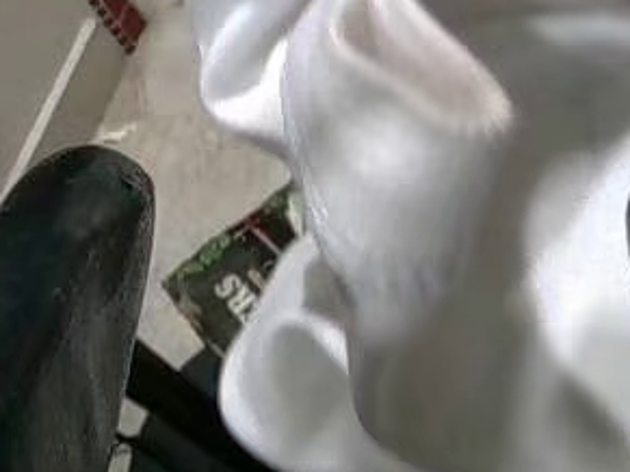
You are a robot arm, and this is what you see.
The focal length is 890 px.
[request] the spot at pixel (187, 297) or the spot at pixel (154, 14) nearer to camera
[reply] The spot at pixel (187, 297).
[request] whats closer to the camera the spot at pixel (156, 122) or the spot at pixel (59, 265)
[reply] The spot at pixel (59, 265).
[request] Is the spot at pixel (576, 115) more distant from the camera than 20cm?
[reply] No.
